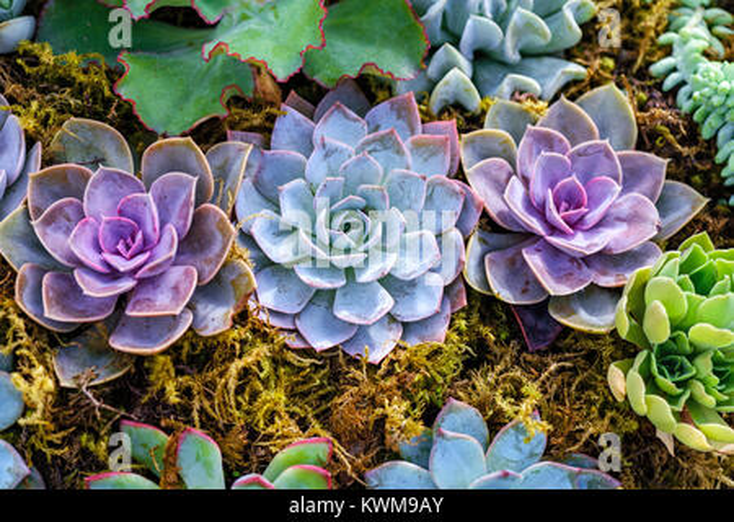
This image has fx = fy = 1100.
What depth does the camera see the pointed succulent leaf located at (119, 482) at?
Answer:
Depth: 443mm.
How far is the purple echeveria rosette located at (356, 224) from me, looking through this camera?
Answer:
It's roughly 490mm from the lens.
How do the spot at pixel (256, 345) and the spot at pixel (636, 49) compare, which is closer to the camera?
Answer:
The spot at pixel (256, 345).
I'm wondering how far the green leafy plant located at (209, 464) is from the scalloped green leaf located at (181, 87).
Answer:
roughly 174mm
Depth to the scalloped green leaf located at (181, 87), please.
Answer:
507mm, roughly.
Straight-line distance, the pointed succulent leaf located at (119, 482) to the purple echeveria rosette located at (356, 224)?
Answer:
Somewhere around 150mm.
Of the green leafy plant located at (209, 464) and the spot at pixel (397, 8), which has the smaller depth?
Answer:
The green leafy plant located at (209, 464), it seems.
